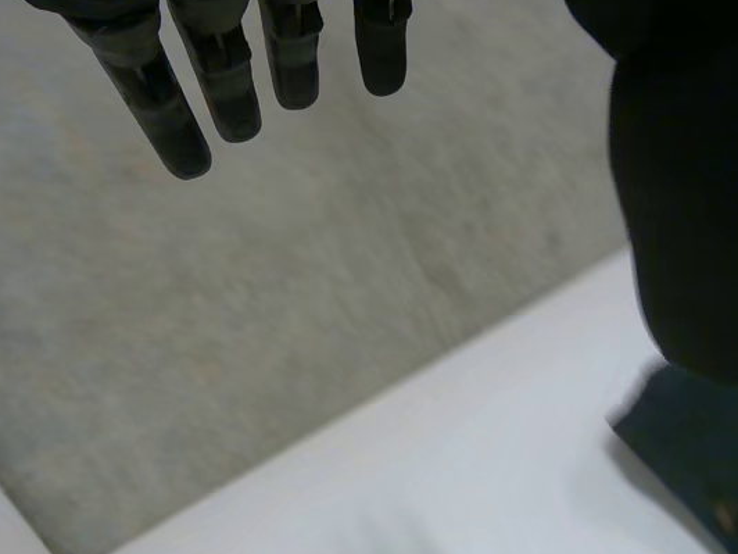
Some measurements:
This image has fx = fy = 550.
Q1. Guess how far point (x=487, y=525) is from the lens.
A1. 42.3 cm

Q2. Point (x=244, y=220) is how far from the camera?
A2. 69.4 cm

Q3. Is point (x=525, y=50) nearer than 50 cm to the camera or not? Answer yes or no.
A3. no

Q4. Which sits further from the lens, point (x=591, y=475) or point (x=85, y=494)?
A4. point (x=85, y=494)

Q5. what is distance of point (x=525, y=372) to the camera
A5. 61.6 cm

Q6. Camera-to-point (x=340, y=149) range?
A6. 71.5 cm

